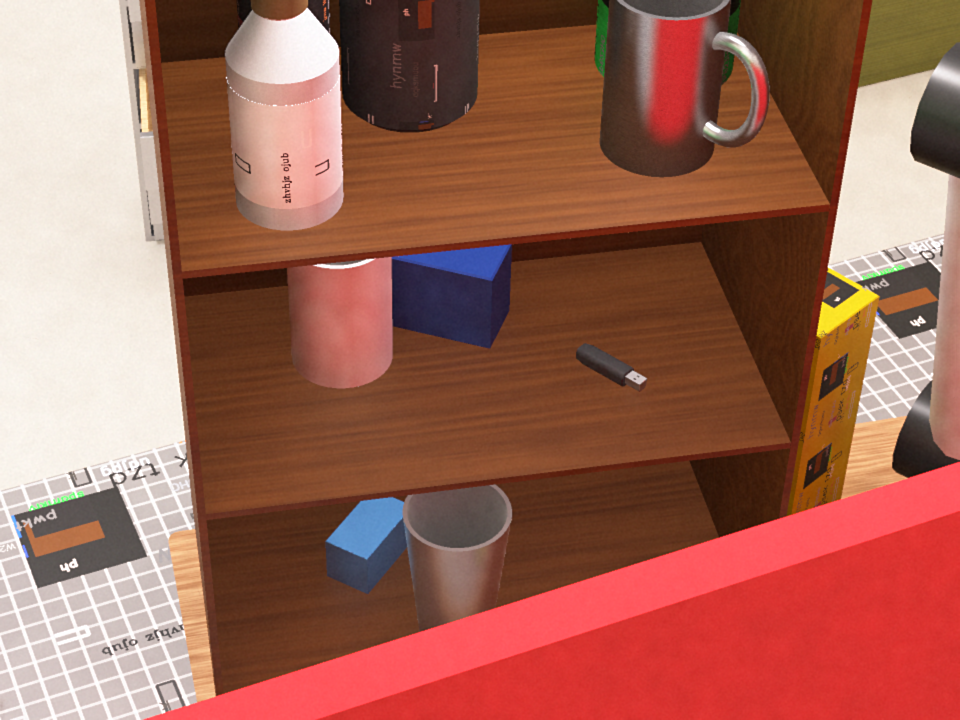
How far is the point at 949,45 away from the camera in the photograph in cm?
314.5

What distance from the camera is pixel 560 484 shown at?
152.0 cm

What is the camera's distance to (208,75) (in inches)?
49.28

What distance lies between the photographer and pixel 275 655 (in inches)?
54.70

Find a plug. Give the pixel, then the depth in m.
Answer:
[610, 367], 1.321 m

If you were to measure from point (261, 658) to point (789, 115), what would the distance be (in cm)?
51.3

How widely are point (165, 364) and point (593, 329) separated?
1.33 meters

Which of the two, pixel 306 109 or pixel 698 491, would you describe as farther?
pixel 698 491

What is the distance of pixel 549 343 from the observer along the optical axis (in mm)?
1354

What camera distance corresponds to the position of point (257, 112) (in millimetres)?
1086

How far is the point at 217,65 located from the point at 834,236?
1.71m

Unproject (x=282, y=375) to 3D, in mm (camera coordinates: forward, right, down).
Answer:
(1325, -129, 10)

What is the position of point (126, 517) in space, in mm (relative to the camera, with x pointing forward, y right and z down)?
(1493, -260, 116)

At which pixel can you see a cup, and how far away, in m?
(456, 570), 1.324 m

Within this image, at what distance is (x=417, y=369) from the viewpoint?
1332 mm

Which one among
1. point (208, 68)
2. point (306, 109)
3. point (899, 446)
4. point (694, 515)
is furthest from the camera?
point (694, 515)

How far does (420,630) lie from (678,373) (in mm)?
255

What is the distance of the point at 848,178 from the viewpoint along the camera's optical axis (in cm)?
294.5

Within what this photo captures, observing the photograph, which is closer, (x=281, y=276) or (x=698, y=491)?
(x=281, y=276)
